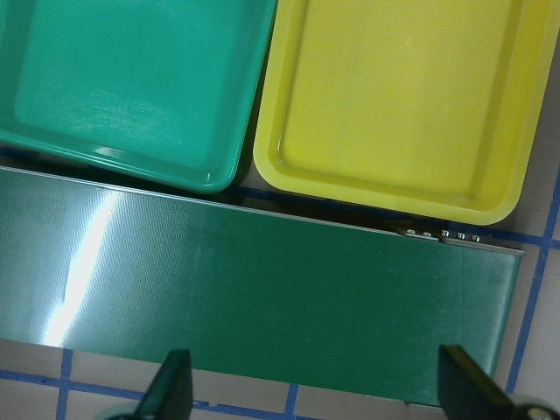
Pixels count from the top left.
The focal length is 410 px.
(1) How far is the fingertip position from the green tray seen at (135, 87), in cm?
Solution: 34.3 cm.
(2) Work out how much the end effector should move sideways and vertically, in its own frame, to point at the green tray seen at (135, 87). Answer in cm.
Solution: Left by 15.9 cm, then up by 15.1 cm.
